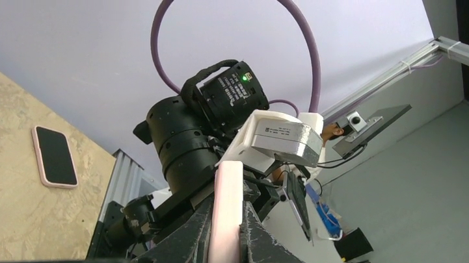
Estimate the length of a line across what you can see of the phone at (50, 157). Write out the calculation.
Actual size ≈ 7.5 cm
Opposite edges: (37, 160), (70, 153)
Apparent size = √((70 − 37)² + (160 − 153)²) = 34 px
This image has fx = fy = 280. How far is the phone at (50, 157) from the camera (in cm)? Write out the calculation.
Distance from the camera = focal length × actual size / apparent size = 280 × 7.5 / 34 = 61.8 cm
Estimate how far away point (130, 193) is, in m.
0.771
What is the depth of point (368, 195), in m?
2.948
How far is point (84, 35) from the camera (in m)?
0.632
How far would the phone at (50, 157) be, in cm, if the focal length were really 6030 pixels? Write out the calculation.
Distance from the camera = focal length × actual size / apparent size = 6030 × 7.5 / 34 = 1330.1 cm
